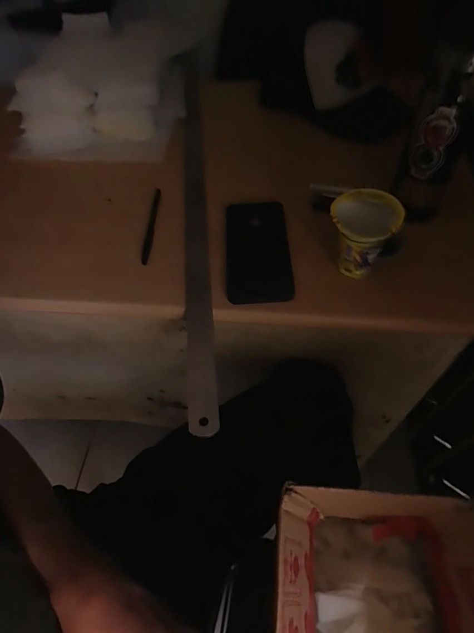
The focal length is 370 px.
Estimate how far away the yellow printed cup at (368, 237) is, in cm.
41.4
